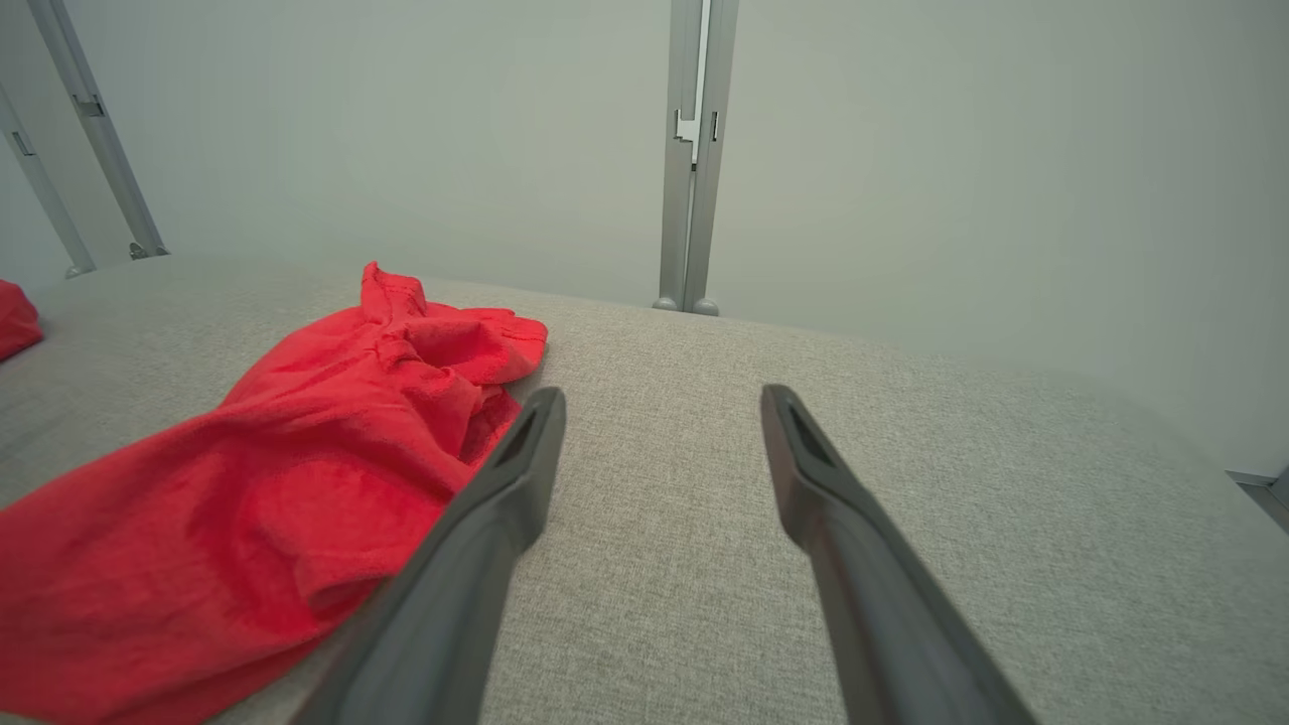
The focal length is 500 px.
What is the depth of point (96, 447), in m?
0.25
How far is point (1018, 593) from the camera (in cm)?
20.7
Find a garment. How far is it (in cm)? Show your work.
Position in the image: (350, 444)
Edge pixels: (202, 415), (341, 621)
Span in pixels = √((341 − 202)² + (621 − 415)²) = 249 px
True span ≈ 8.2 cm
Depth = focal length × true span / span in pixels = 500 × 8.2 / 249 = 16.5 cm
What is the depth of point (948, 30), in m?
0.49
